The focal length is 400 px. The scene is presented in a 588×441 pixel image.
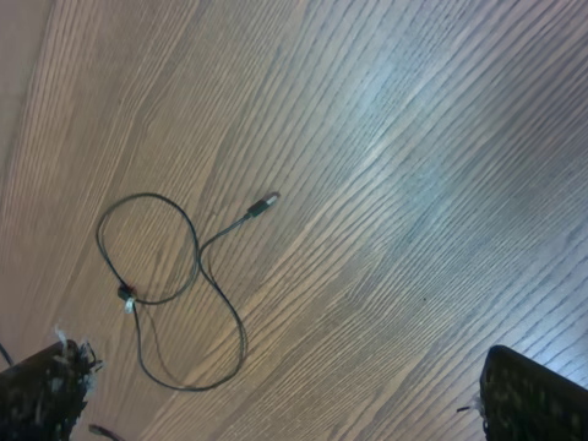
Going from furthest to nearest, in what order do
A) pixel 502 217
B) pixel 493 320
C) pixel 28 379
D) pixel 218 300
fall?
pixel 218 300, pixel 493 320, pixel 502 217, pixel 28 379

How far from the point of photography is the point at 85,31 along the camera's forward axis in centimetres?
42.9

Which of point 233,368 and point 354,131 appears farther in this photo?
point 233,368

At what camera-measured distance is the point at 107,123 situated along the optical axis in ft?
1.48

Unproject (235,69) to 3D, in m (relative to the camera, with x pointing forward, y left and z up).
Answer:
(0.377, 0.055, 0.144)

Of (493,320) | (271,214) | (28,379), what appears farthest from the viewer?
(271,214)

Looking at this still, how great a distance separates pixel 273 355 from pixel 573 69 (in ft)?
1.25

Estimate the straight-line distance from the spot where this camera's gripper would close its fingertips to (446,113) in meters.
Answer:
0.28

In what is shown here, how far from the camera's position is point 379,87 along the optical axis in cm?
33.5

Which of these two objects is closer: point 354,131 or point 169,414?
point 354,131

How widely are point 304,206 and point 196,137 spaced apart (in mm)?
135

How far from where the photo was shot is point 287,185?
1.276 feet

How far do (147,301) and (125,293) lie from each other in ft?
0.11

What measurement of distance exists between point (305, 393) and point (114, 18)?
0.46 m

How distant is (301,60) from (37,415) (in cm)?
33.3

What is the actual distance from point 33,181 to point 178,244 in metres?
0.24

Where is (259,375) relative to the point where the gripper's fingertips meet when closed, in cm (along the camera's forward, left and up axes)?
(37.0, 4.0, -14.7)

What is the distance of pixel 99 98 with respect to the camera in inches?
17.51

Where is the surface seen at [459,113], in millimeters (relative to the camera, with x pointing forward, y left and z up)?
(318, -133, 86)

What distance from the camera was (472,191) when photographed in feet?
1.08

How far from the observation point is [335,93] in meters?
0.35

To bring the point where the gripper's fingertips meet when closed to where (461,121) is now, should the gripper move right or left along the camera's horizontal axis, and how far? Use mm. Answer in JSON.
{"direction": "right", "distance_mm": 135}

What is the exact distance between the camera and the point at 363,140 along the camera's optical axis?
0.35 meters

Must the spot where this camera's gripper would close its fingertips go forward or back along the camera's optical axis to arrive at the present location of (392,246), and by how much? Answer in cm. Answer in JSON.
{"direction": "forward", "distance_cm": 27.2}

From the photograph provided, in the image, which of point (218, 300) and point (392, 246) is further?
point (218, 300)

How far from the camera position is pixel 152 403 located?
1.796 feet

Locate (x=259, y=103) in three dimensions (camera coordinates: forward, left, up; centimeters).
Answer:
(37.7, 3.3, 11.1)
